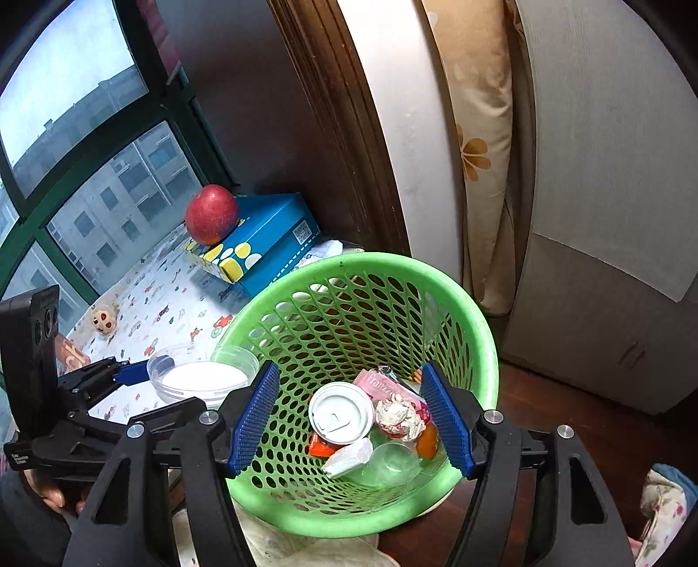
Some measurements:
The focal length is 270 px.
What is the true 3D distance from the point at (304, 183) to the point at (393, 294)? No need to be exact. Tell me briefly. approx 8 inches
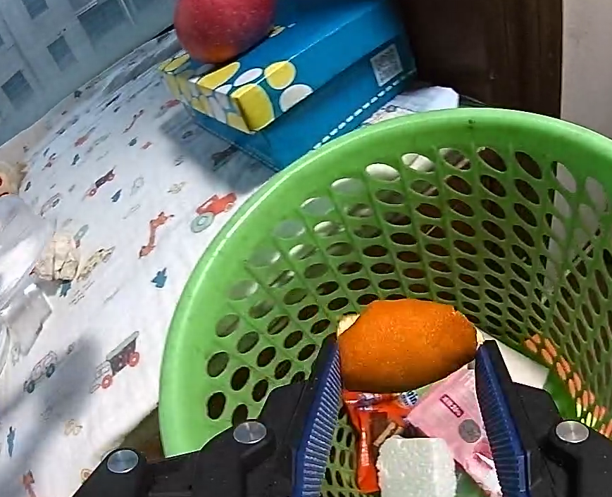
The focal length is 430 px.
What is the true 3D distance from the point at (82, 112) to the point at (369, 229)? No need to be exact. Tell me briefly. approx 28 inches
